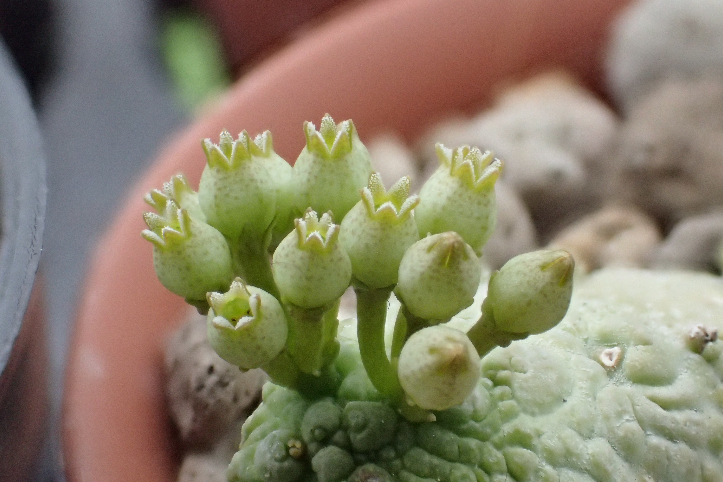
### Estimate the distance that separates the green flower bud located at (278, 183) and the flower bud cluster located at (347, 250). [inches] Format: JSON
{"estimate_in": 0.2}

### Depth reading at the porous grey stone located at (205, 387) in inches? Format: JSON
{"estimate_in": 2.4}

### How distant is the green flower stalk located at (312, 286) from the porous grey stone located at (205, 387) in inches? Format: JSON
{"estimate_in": 0.8}

### distance from camera to point (126, 319) in inches? Format: JSON
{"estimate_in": 2.8}

